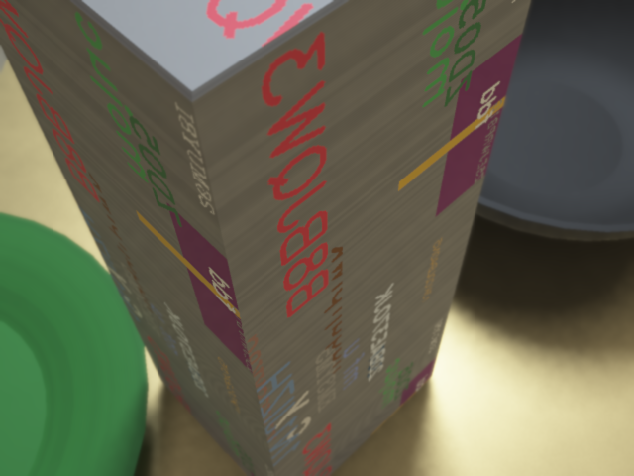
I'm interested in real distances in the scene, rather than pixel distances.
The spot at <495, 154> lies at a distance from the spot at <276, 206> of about 24.9 centimetres.
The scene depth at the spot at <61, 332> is 29.8 centimetres.
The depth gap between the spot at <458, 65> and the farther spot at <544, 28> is 24.4 centimetres.
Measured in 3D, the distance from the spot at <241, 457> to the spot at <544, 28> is 26.5 centimetres.
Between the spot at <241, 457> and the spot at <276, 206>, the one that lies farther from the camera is the spot at <241, 457>.
